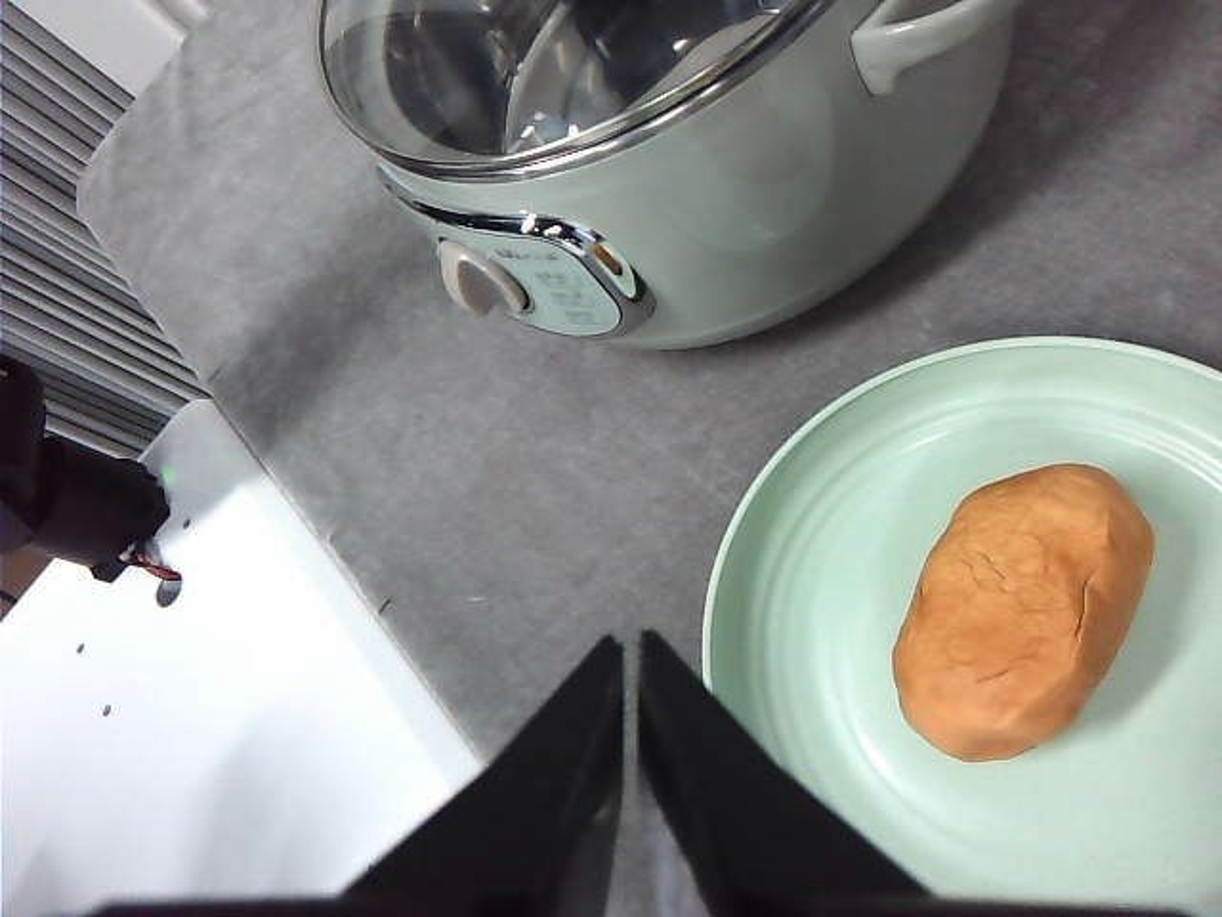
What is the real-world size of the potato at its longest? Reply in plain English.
The maximum extent of the potato is roughly 89 mm.
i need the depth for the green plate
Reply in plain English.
The distance from the camera to the green plate is 248 mm.
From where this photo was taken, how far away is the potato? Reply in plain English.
Along the camera's viewing axis, the potato is 231 mm out.
